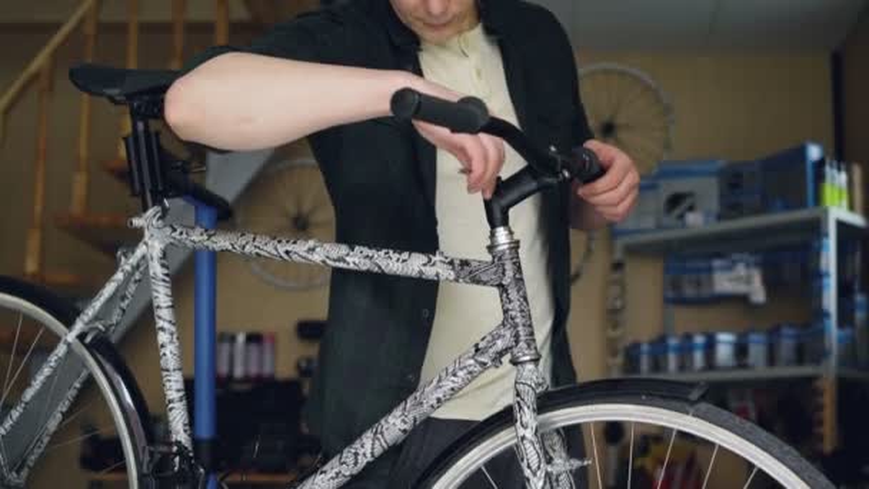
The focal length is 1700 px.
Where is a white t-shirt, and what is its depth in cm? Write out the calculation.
Location: (472, 236)
Endpoints: (472, 30), (486, 416)
Size in the image = √((486 - 472)² + (416 - 30)²) = 386 px
Real size ≈ 54.3 cm
Distance = focal length × real size / size in the image = 1700 × 54.3 / 386 = 239.1 cm
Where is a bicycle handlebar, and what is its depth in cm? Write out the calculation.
Location: (488, 123)
Endpoints: (393, 95), (599, 175)
Size in the image = √((599 - 393)² + (175 - 95)²) = 221 px
Real size ≈ 25.7 cm
Distance = focal length × real size / size in the image = 1700 × 25.7 / 221 = 197.7 cm
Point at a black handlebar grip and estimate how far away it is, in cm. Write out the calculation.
Location: (440, 110)
Endpoints: (390, 102), (488, 119)
Size in the image = √((488 - 390)² + (119 - 102)²) = 99 px
Real size ≈ 11.4 cm
Distance = focal length × real size / size in the image = 1700 × 11.4 / 99 = 195.8 cm
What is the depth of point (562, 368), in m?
2.403
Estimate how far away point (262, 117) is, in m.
2.084
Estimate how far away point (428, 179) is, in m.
2.336
